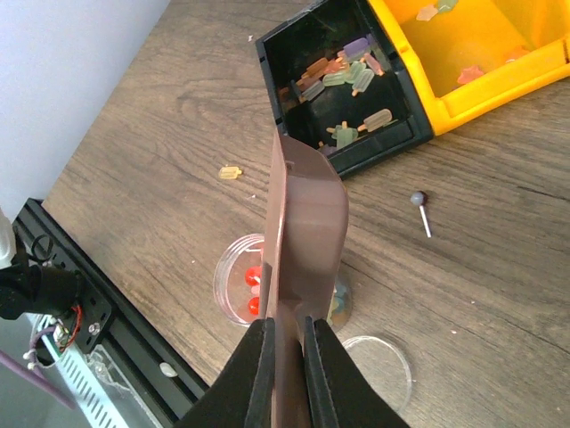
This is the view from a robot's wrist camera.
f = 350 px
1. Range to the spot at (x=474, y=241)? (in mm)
283 mm
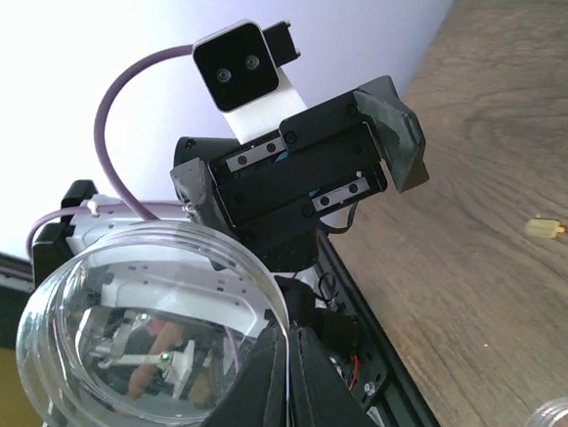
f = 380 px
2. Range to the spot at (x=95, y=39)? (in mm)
611 mm
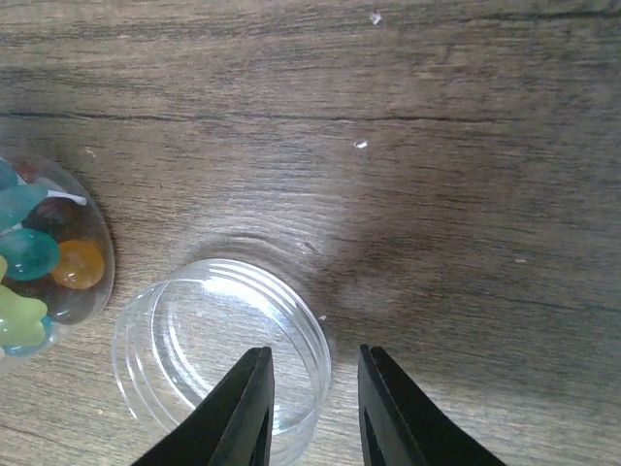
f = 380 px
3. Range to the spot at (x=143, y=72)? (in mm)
103 mm
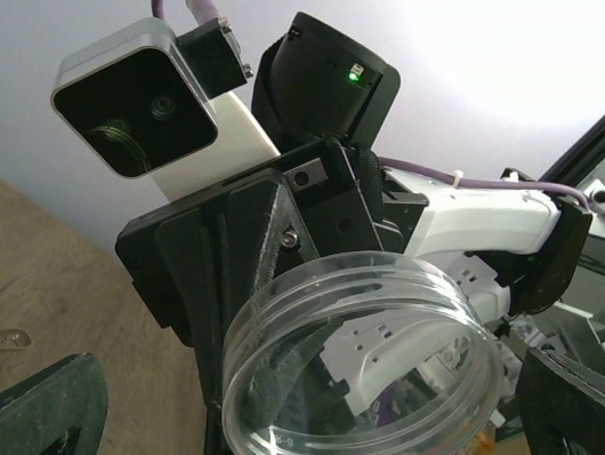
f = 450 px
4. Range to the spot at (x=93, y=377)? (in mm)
93 mm
